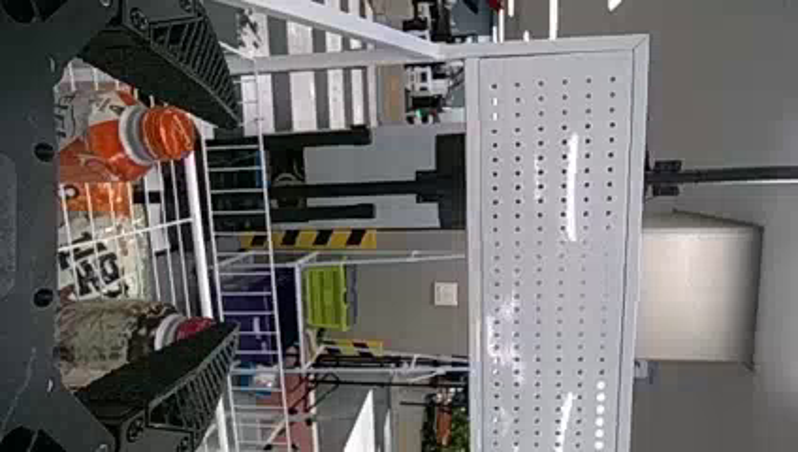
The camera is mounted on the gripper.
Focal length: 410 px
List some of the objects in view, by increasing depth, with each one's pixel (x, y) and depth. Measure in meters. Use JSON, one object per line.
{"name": "orange bottle", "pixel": [102, 134], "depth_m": 0.264}
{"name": "bottle with red cap", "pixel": [95, 339], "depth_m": 0.297}
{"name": "white perforated metal panel", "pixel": [556, 168], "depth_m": 0.448}
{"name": "green plastic crate", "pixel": [328, 292], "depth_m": 1.933}

